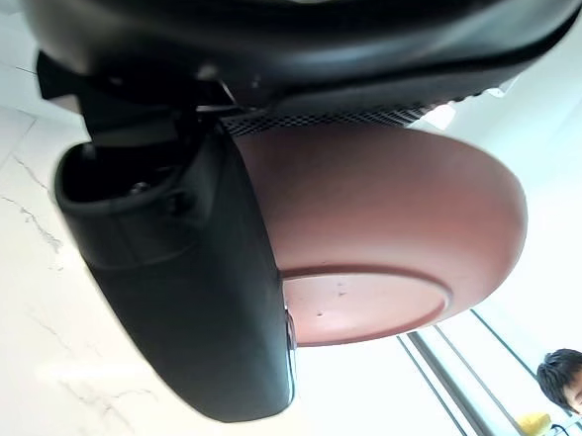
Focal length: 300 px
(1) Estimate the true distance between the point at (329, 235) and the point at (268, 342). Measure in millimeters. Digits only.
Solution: 32
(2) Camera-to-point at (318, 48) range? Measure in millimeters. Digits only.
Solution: 49
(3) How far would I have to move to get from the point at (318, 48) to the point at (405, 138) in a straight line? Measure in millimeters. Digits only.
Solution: 41
